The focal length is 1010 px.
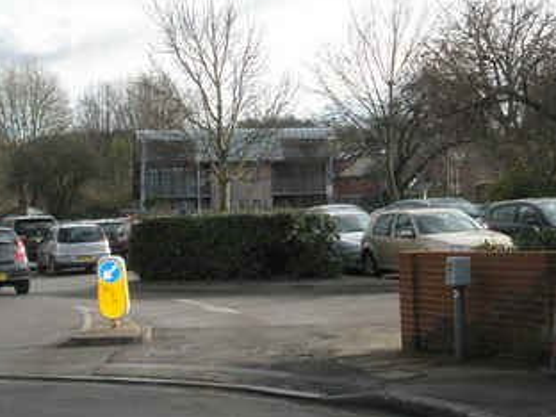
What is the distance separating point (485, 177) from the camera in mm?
58243

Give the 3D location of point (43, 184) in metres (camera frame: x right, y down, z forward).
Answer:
(-13.87, -1.48, 61.88)

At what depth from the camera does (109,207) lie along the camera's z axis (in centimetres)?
6333

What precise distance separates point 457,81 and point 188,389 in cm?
760

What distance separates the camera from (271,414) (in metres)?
9.12

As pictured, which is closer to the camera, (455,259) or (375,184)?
(455,259)

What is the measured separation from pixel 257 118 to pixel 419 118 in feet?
21.3

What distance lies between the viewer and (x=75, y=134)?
64.7 meters

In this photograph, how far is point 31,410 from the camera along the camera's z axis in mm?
9600

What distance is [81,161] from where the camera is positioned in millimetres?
61225

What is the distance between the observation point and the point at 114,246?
37641 mm

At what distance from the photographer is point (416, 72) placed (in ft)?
113

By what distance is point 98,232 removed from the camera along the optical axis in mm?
32317

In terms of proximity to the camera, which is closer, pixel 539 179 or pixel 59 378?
pixel 59 378

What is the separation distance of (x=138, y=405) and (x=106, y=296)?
5143 mm

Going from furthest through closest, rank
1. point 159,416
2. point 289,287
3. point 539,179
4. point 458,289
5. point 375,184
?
1. point 375,184
2. point 539,179
3. point 289,287
4. point 458,289
5. point 159,416

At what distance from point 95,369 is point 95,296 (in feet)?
36.6

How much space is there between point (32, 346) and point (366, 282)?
887 centimetres

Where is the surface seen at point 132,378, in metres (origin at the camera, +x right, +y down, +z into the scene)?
(-1.59, 1.87, 11.48)

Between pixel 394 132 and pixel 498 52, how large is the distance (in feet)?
74.4

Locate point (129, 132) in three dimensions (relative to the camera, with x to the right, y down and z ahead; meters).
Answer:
(-10.07, -5.20, 69.97)

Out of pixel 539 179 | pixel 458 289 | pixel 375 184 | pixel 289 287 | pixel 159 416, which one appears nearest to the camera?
pixel 159 416
